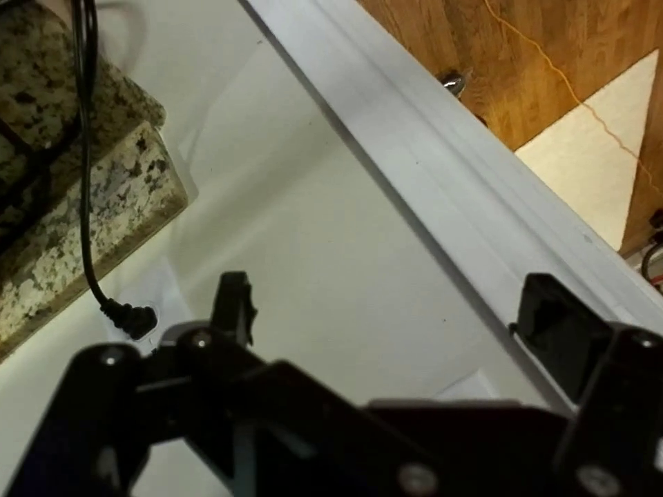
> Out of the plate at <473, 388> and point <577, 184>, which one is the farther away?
point <577, 184>
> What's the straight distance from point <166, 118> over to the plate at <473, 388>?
36.5 centimetres
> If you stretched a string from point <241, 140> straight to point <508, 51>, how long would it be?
203.3 centimetres
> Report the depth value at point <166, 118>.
47.7 centimetres
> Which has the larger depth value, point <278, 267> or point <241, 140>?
point <241, 140>
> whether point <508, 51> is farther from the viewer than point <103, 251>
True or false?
true
